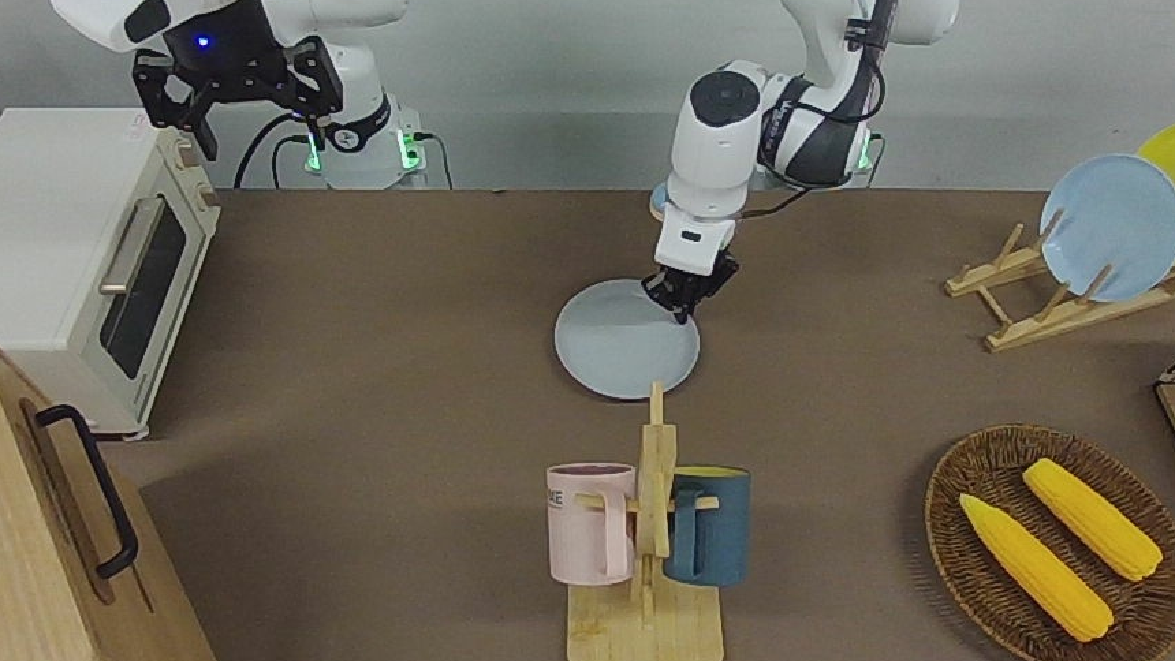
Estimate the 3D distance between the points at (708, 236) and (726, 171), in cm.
8.4
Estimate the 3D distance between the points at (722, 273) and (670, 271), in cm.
8.9
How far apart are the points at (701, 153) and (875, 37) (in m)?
0.213
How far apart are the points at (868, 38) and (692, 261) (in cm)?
28.5
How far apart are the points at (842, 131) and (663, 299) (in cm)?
29.6
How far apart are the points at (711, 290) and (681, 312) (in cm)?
4.9
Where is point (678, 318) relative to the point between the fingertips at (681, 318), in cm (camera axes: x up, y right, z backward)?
0.0, -0.5, 1.5
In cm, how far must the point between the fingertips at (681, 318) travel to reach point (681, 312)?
2.6
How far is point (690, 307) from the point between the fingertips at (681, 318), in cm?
3.3
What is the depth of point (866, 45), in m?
0.848
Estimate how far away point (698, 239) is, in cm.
90.6
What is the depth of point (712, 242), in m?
0.905
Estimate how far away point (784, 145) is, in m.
0.880
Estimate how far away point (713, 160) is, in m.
0.839
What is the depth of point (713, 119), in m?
0.815
